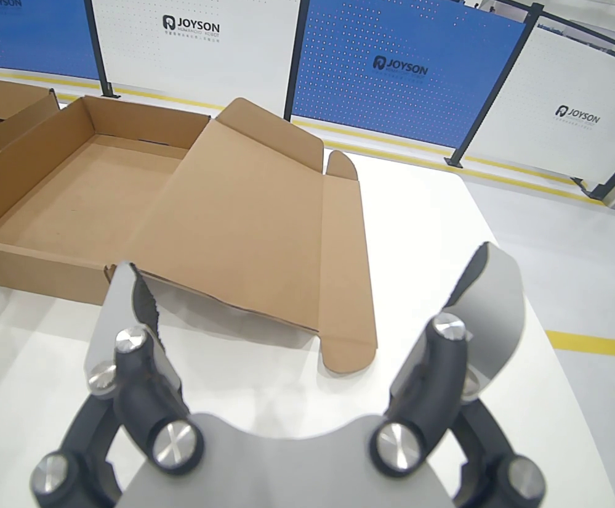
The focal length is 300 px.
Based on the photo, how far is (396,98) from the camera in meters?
2.212

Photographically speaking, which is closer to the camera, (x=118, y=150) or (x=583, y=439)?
(x=583, y=439)

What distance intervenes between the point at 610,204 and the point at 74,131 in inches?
141.28

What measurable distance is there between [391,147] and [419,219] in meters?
2.172

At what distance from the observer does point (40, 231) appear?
324 millimetres

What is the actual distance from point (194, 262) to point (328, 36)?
2235 millimetres

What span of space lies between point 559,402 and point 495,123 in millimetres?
2556

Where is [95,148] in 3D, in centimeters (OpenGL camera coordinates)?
(-34.4, 17.0, -44.6)

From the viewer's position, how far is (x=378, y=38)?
1.928 m

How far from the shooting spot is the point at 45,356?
9.49 inches

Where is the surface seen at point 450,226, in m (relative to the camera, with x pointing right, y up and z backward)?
(0.233, 0.044, -0.487)

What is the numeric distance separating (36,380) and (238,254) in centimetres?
20.9

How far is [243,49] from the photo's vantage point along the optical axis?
2.013 m

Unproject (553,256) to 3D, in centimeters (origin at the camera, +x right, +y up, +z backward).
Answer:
(151.1, -1.9, -182.0)

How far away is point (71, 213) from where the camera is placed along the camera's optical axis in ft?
1.153

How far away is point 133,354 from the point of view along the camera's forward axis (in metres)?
0.075

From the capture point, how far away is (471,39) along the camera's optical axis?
1.885m

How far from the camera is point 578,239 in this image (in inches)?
79.19

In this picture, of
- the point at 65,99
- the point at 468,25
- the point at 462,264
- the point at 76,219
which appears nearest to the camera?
the point at 76,219

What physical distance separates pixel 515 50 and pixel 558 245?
4.320 feet

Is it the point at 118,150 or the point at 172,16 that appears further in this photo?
the point at 172,16

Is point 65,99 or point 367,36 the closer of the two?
point 367,36

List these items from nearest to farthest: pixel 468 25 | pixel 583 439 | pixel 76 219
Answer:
pixel 583 439, pixel 76 219, pixel 468 25
